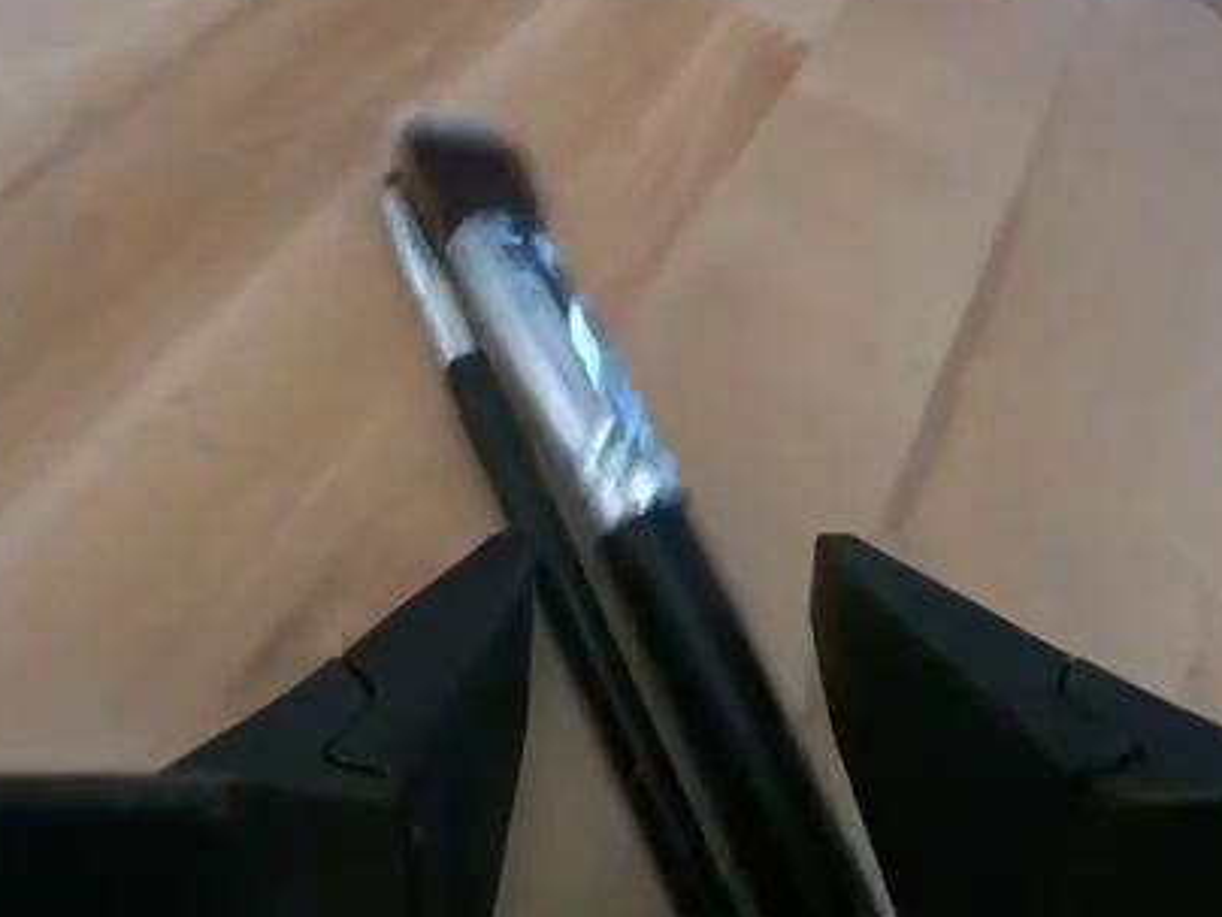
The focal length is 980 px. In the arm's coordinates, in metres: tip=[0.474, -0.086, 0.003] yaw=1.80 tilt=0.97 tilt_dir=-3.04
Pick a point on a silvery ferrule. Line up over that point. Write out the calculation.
Silvery ferrule: at (579, 419)
Where the gripper would land: (675, 592)
Gap right in the image ≈ -0.011 m
Gap up in the image ≈ 0.021 m
Image right, in the arm's axes = (cos(yaw), sin(yaw)) = (cos(1.80), sin(1.80)) = (-0.227, 0.974)
Image up, in the arm's axes = (-sin(yaw), cos(yaw)) = (-0.974, -0.227)
Move = gap right · image right + gap up · image up = -0.011 · (-0.227, 0.974) + 0.021 · (-0.974, -0.227) = (-0.018, -0.015) m
Target = tip + move = (0.474, -0.086) + (-0.018, -0.015) = (0.456, -0.101) m
Distance to move = √((-0.018)² + (-0.015)²) = 0.023 m
Lined up before the move (within 0.02 m)? 0.023 ≥ 0.02, so no
